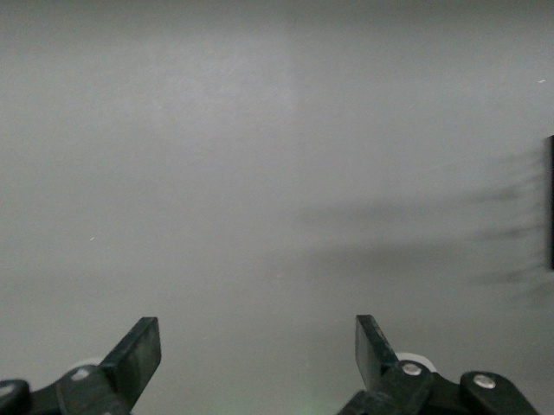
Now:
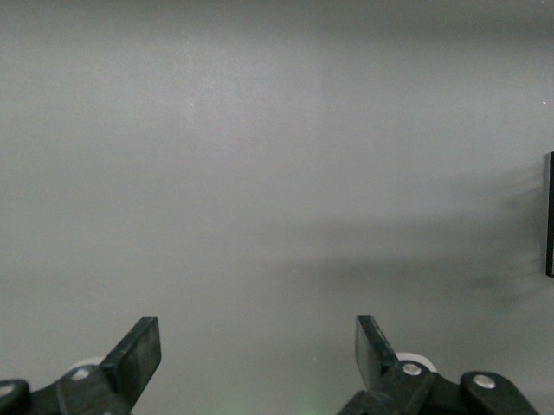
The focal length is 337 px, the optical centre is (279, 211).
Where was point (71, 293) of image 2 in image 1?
[55, 307]
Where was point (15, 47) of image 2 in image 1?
out of view
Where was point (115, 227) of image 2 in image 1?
[93, 239]
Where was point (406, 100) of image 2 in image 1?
[387, 88]
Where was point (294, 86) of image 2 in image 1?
[265, 81]
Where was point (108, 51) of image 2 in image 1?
[68, 57]
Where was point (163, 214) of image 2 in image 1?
[139, 223]
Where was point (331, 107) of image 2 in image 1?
[307, 101]
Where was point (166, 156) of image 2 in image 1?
[137, 163]
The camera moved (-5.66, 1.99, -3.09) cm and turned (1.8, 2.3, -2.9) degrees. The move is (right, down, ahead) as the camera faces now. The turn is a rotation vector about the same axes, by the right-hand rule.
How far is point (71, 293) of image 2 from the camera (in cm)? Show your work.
Match in image 1: (55, 307)
Lens distortion: small
With the camera's turn undone = (55, 307) rotated by (-1.8, -2.3, 2.9) degrees = (28, 309)
Shift in x = 28 − 71 = -43 px
Pixels from centre = 28 − 279 = -251 px
Depth = (focal length × move right − pixels from centre × move ahead) ÷ shift = (337 × (-5.66) − (-251) × (-3.09)) ÷ (-43) = (-1907.42 − 775.59) ÷ (-43) = -2683.01 ÷ (-43) = 62.4 cm
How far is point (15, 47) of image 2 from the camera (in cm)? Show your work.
Match in image 1: out of view, so can't triangulate
Depth by eye ≈ 53.2 cm
